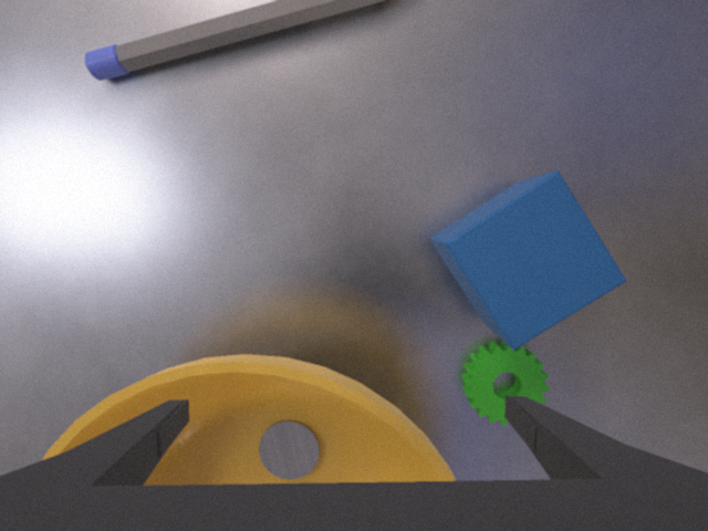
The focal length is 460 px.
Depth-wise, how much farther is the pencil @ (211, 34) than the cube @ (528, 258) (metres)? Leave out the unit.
0.028

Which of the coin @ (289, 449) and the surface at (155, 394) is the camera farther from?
coin @ (289, 449)

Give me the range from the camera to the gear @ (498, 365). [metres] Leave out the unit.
0.176

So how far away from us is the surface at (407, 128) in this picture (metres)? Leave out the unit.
0.177

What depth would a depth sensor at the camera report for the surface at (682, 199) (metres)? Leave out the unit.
0.175

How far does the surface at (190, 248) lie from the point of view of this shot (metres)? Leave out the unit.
0.185

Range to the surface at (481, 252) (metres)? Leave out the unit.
0.140

